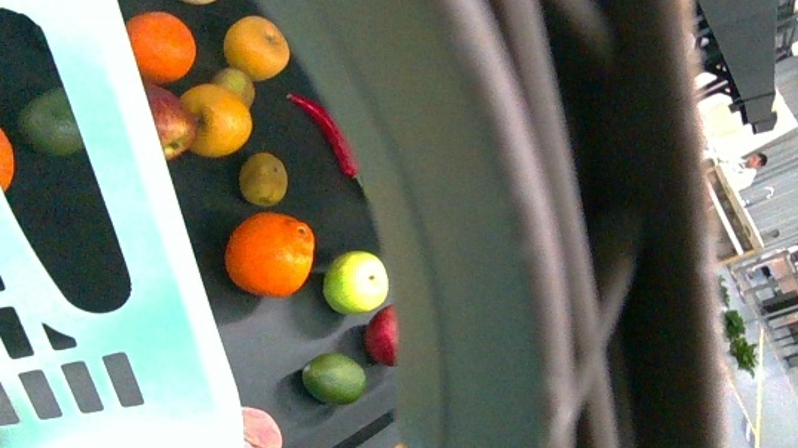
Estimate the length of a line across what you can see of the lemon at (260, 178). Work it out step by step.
Physical span ≈ 5.1 cm
Opposite edges: (239, 178), (287, 178)
Span in pixels = 287 - 239 = 48 px
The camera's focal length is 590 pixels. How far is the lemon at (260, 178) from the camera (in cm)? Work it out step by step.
Distance = focal length × physical span / span in pixels = 590 × 5.1 / 48 = 62.7 cm
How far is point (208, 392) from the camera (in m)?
0.222
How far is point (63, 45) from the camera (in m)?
0.182
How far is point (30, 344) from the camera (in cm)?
23.5
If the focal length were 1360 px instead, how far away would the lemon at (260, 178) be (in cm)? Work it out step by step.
Distance = focal length × physical span / span in pixels = 1360 × 5.1 / 48 = 144.5 cm
